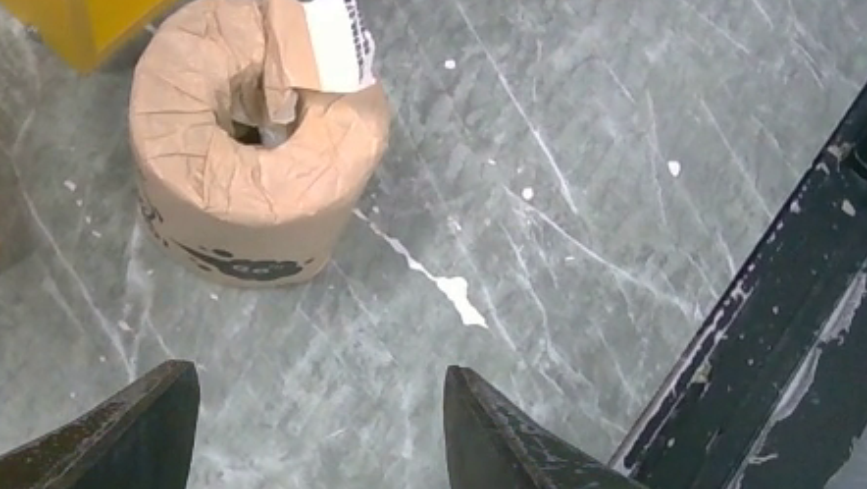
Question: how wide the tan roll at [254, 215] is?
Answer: approx. 10.5 centimeters

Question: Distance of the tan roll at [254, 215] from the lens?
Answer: approx. 31.2 centimeters

